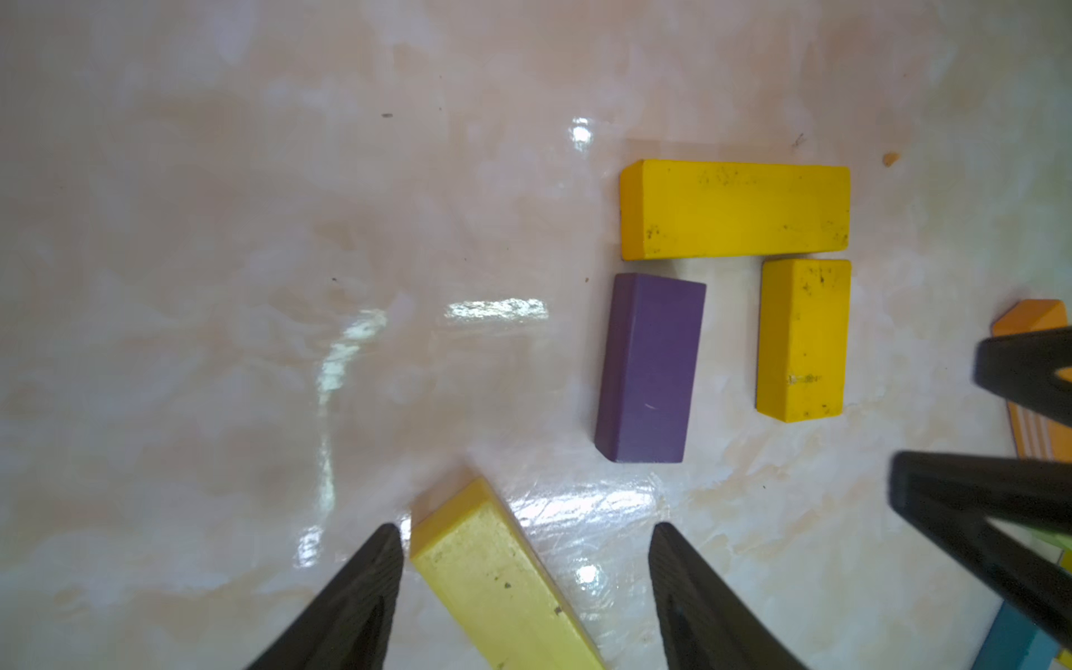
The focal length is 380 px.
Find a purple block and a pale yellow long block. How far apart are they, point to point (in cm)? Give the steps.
Purple block: pixel (650, 369), depth ≈ 12.6 cm
Pale yellow long block: pixel (505, 579), depth ≈ 11.9 cm
Gap in the image plane ≈ 7.8 cm
Depth gap = 12.6 − 11.9 = 0.7 cm
Total distance = √(gap in the image plane² + depth gap²) = √(7.8² + 0.7²) = 7.8 cm
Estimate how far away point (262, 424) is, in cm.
10.9
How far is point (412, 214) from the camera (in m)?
0.115
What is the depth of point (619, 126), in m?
0.130
